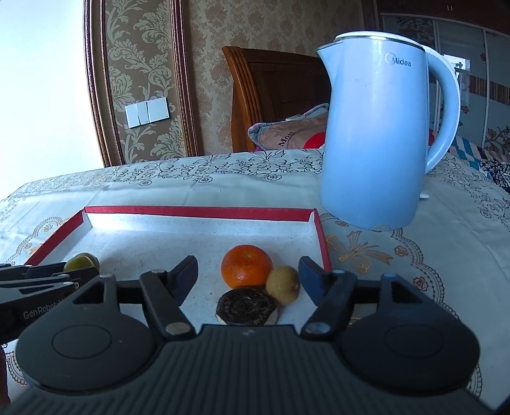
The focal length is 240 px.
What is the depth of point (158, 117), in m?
0.86
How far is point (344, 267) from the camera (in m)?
0.21
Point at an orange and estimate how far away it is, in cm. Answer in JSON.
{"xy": [247, 265], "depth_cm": 18.4}
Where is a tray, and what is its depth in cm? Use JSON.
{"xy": [131, 241], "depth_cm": 26.7}
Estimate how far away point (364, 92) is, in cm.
21.4
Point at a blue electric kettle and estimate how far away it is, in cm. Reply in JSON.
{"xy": [378, 160], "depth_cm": 23.4}
